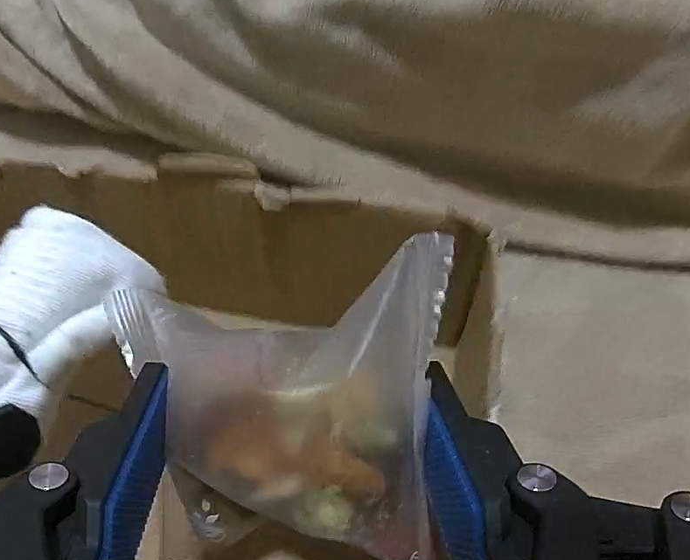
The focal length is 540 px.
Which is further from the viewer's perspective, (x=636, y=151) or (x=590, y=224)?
(x=590, y=224)

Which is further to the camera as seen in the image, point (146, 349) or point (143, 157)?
point (143, 157)

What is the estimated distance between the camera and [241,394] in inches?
4.60

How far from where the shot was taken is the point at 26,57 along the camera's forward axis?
10.22 inches

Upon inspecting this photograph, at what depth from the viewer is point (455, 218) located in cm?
15.7

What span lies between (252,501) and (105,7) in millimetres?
247

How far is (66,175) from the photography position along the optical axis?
0.178 meters

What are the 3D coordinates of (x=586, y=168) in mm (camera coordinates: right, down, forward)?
(103, -45, 208)

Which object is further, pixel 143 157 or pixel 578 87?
pixel 143 157

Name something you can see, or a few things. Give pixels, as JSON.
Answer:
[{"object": "clear plastic snack bag", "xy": [308, 404]}]

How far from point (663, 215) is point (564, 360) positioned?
8.9 cm

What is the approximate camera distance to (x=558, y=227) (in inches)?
9.12

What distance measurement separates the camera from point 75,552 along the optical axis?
2.52 inches

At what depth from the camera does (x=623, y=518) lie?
0.248 ft

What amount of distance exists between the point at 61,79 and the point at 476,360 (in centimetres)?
26.5

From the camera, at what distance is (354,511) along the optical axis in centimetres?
11.5

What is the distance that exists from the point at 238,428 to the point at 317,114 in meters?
0.155

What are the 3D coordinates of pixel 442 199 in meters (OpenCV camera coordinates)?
(0.044, -0.035, 0.234)
